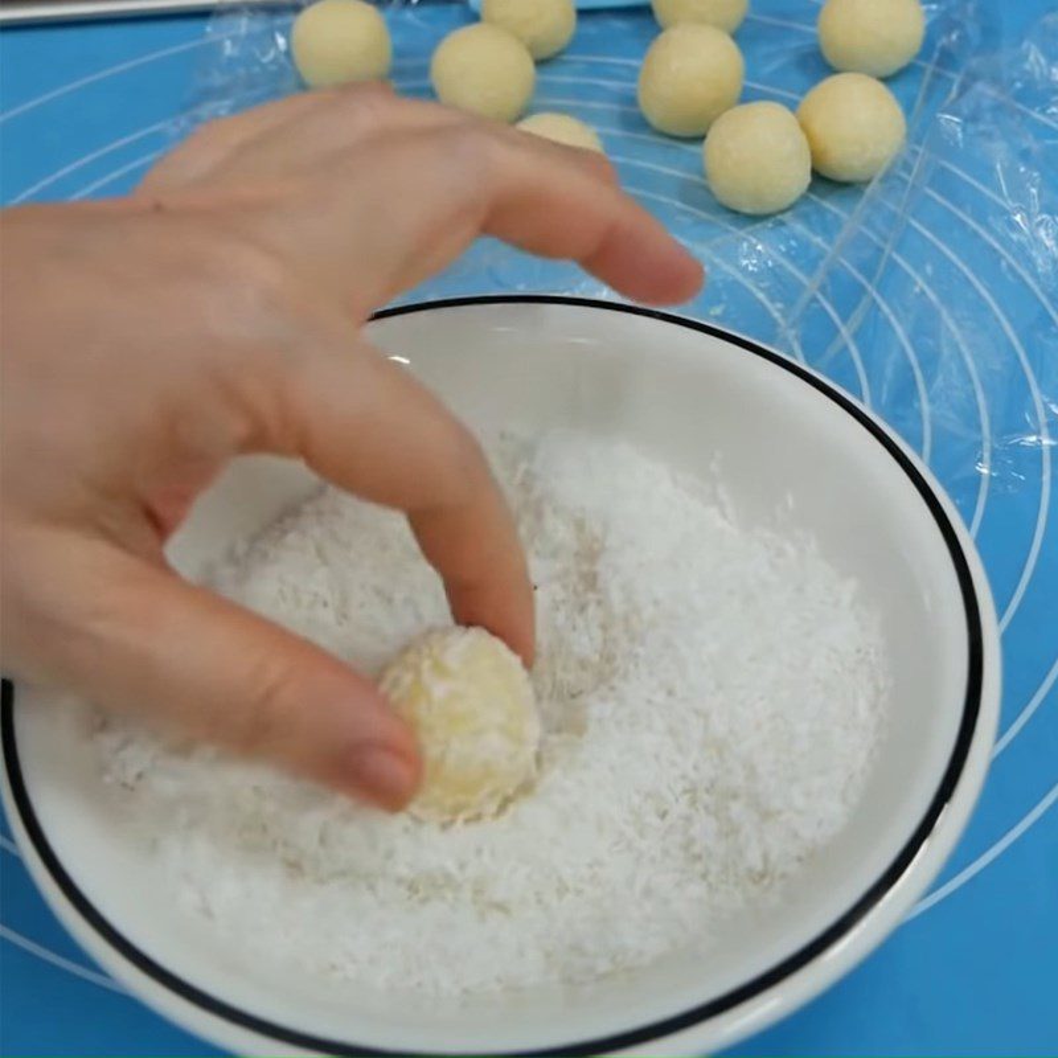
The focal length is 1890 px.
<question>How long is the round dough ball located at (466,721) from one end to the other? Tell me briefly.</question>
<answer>Taking its longest dimension, the round dough ball located at (466,721) measures about 0.031 m.</answer>
